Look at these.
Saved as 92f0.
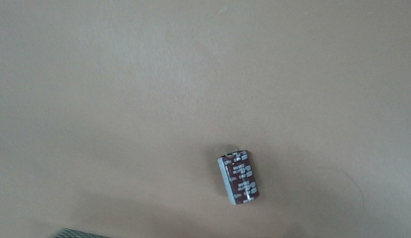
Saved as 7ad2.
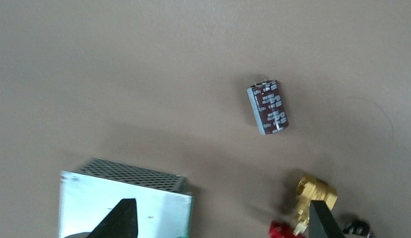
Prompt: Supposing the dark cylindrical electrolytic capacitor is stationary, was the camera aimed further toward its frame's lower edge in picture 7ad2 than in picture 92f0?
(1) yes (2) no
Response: 1

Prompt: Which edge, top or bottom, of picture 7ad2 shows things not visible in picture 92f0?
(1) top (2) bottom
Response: 2

